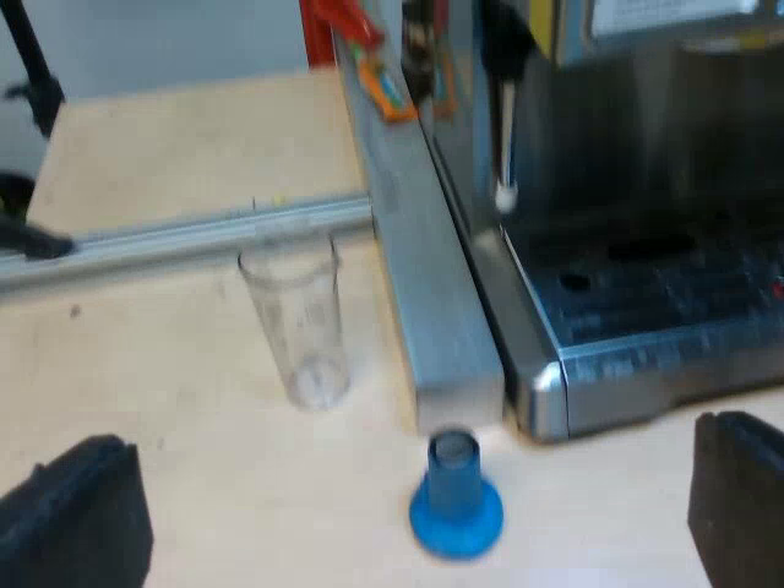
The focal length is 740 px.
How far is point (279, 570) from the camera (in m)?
0.397
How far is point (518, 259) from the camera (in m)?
0.465
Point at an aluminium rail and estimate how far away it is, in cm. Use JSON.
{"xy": [184, 233], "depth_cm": 55.8}
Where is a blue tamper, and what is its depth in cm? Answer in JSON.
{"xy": [455, 501], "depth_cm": 37.8}
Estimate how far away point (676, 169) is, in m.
0.484
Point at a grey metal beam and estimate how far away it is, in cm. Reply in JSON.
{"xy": [423, 245], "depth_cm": 49.0}
